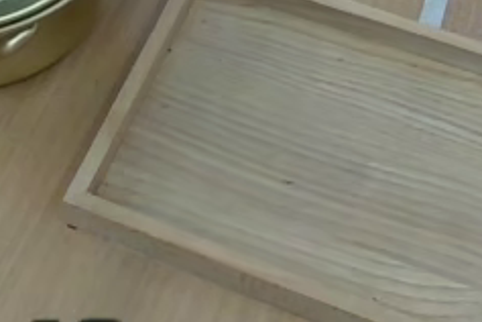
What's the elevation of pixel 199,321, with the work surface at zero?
0.0 inches

